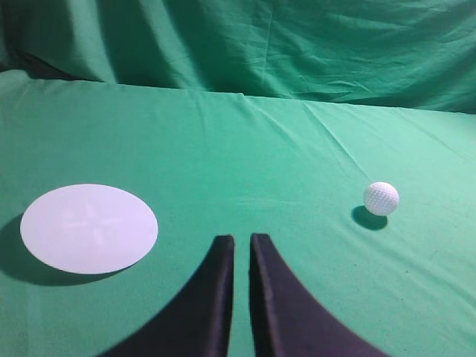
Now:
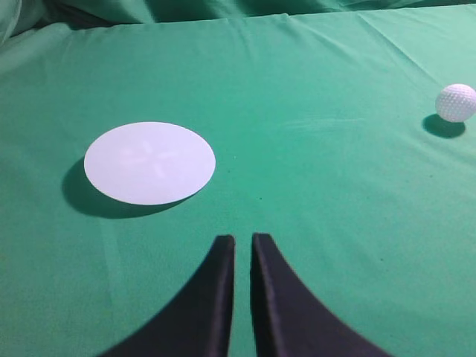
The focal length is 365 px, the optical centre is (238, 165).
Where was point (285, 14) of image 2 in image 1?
[241, 94]
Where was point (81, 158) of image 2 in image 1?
[18, 216]
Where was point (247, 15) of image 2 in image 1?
[206, 89]
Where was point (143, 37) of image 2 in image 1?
[103, 96]
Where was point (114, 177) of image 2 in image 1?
[50, 240]
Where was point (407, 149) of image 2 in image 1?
[336, 236]
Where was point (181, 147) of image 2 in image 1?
[125, 214]
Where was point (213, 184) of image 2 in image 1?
[152, 255]
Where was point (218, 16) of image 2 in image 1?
[179, 86]
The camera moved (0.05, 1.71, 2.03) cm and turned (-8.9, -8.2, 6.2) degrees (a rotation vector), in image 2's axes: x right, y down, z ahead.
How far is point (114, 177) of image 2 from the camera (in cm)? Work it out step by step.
Same point in image 1: (50, 240)
Lens distortion: small
With the camera's turn undone = (50, 240) rotated by (8.9, 8.2, -6.2) degrees = (121, 195)
Shift in y = 195 - 177 = 18 px
Pixels from centre = 195 - 165 = 30 px
Depth = (focal length * move down - pixels from centre * move ahead) / shift = (365 * 1.71 - 30 * 2.03) / 18 = (624.15 - 60.9) / 18 = 563.25 / 18 = 31.3 cm
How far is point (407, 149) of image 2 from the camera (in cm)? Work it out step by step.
Same point in image 1: (336, 236)
Lens distortion: small
With the camera's turn undone = (336, 236) rotated by (8.9, 8.2, -6.2) degrees = (397, 166)
Shift in y = 166 - 149 = 17 px
Pixels from centre = 166 - 165 = 1 px
Depth = (focal length * move down - pixels from centre * move ahead) / shift = (365 * 1.71 - 1 * 2.03) / 17 = (624.15 - 2.03) / 17 = 622.12 / 17 = 36.6 cm
